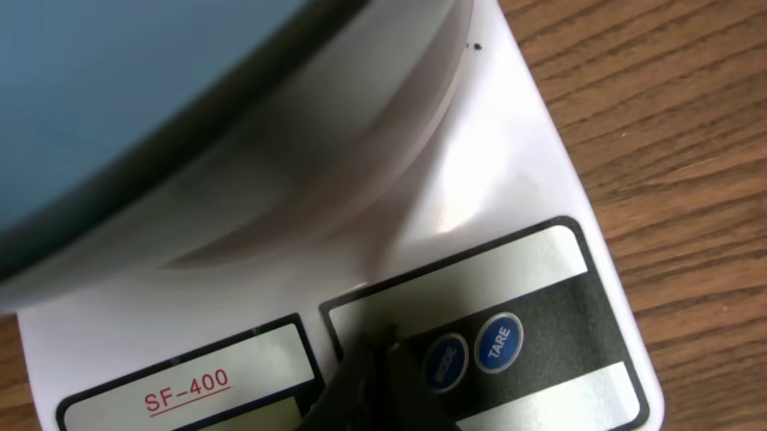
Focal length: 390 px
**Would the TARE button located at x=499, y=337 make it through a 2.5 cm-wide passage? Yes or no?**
yes

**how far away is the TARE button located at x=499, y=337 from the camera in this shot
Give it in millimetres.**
96 mm

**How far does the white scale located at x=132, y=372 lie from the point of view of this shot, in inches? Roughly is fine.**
4 in

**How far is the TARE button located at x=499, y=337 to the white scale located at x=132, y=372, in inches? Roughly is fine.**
4 in

